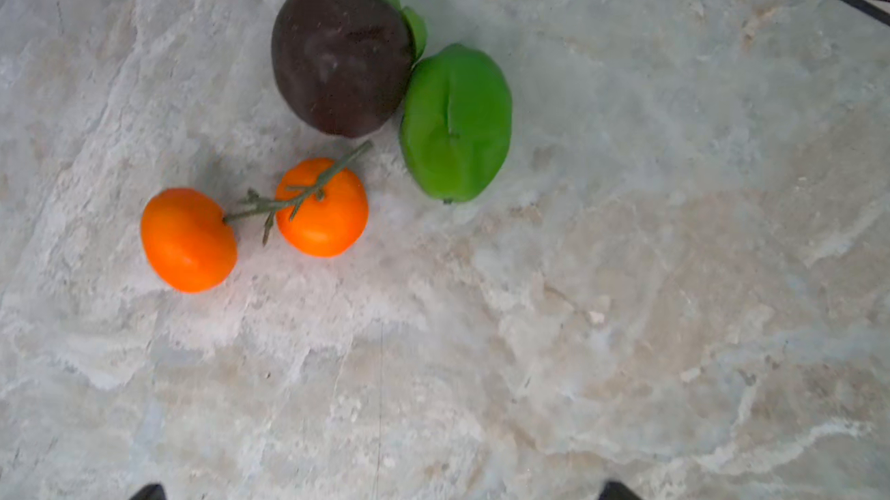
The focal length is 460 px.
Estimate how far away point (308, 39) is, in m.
0.179
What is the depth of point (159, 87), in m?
0.230
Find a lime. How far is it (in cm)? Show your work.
Location: (456, 123)
Edge pixels: (401, 122), (511, 125)
Size in pixels = sqrt((511 - 401)^2 + (125 - 122)^2) = 110 px
Actual size ≈ 4.6 cm
Depth = focal length * actual size / size in pixels = 460 * 4.6 / 110 = 19.2 cm
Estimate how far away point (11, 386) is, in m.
0.212
